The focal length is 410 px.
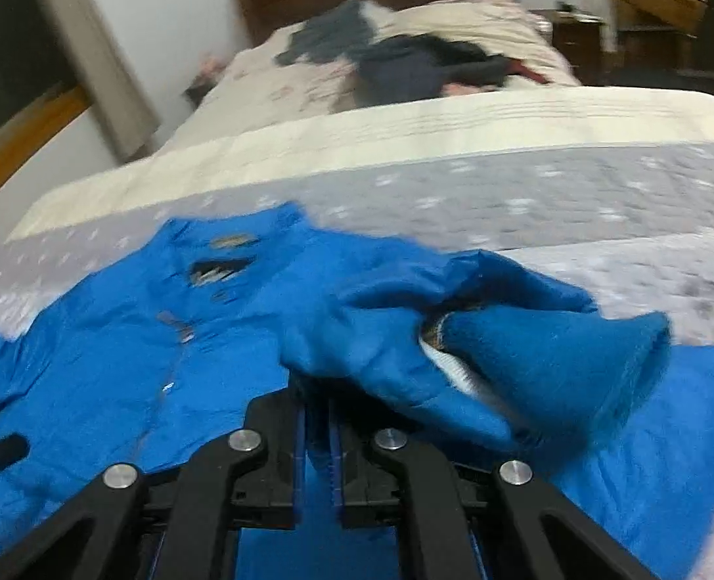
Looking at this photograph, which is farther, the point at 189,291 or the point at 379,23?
the point at 379,23

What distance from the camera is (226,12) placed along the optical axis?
2241 mm

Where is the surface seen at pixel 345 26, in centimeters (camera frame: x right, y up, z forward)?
(-2.8, 142.1, 184.5)

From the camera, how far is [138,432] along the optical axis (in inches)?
10.18

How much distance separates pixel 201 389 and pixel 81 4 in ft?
7.277

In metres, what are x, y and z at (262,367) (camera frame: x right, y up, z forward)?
(-0.066, -0.056, 0.275)

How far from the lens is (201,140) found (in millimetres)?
1504

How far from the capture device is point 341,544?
18.0 cm

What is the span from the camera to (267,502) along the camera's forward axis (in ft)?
0.224

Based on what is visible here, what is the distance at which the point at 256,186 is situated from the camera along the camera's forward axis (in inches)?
18.44

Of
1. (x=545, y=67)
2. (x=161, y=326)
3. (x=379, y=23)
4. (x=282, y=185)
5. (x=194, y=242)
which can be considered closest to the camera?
(x=161, y=326)

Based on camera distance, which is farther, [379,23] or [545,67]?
[379,23]

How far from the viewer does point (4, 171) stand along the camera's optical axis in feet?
3.938

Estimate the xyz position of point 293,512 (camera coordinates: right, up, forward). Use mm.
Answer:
(-11, -44, 69)

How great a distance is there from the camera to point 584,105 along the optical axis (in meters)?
0.429

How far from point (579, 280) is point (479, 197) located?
0.419ft

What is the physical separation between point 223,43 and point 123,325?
2874 millimetres

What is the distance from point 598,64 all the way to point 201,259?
2.592 metres

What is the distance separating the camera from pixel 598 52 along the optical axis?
1807 mm

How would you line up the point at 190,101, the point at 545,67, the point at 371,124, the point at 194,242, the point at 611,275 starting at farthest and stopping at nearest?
the point at 190,101 → the point at 545,67 → the point at 371,124 → the point at 194,242 → the point at 611,275

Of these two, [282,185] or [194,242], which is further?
[282,185]

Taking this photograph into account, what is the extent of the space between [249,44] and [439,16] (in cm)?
138.3
